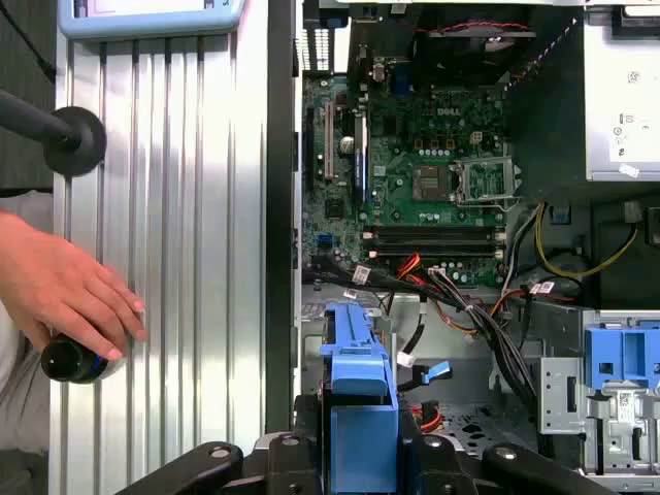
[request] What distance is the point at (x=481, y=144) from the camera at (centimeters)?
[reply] The camera is 46.8 cm from the point at (x=481, y=144).
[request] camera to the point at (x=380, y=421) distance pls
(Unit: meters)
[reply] Maybe 0.125 m.
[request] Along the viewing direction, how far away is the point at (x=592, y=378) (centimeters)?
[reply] Its depth is about 31.5 cm.
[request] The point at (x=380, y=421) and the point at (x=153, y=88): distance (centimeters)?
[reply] It's about 50.0 cm.
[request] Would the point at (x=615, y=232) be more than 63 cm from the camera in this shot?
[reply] No.
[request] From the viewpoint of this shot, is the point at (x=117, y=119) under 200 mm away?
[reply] No.
